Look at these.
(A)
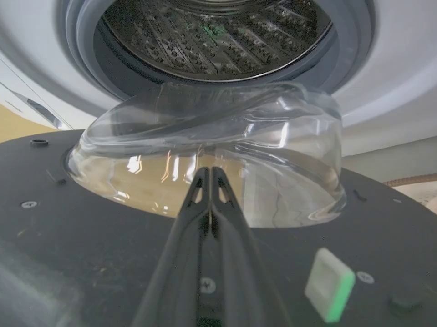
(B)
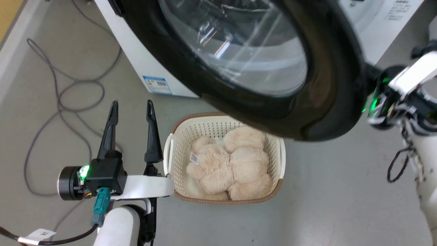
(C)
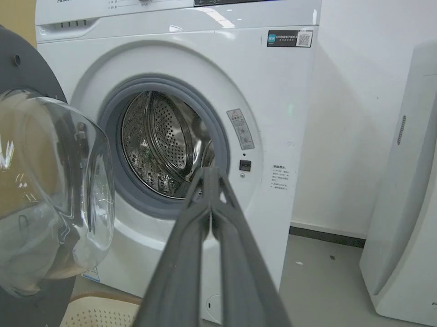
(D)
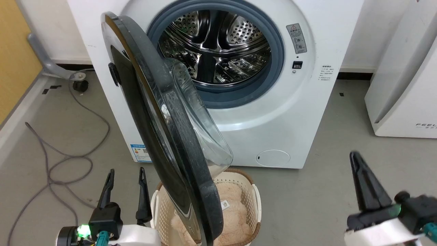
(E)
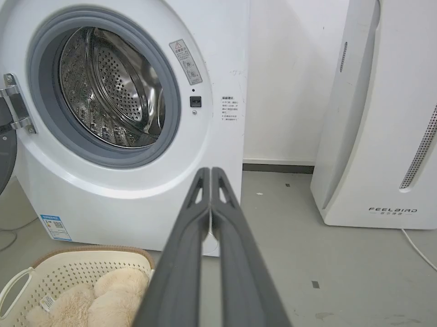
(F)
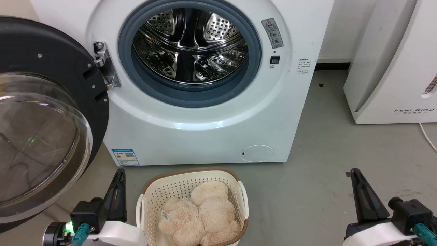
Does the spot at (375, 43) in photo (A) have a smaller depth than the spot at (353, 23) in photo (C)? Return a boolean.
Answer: true
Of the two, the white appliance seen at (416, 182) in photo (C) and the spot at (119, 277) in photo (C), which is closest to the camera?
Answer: the white appliance seen at (416, 182) in photo (C)
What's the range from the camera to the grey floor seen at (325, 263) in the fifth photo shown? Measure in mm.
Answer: approximately 667 mm
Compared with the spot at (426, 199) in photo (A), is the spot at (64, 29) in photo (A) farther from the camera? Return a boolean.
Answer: false
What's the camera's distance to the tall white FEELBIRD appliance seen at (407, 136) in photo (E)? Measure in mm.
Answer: approximately 562 mm
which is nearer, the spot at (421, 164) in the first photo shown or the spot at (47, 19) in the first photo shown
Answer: the spot at (47, 19) in the first photo shown
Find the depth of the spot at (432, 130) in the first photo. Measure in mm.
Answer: approximately 413 mm
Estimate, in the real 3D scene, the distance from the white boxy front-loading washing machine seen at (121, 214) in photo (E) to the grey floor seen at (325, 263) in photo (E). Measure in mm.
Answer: approximately 599 mm
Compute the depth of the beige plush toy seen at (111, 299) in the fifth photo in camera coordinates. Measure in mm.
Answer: approximately 455 mm
